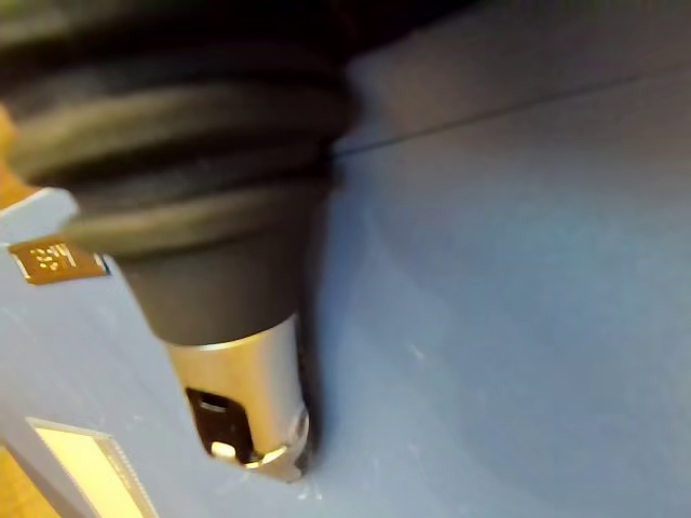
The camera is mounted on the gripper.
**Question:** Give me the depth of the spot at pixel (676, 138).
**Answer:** The camera is 0.095 metres from the spot at pixel (676, 138).

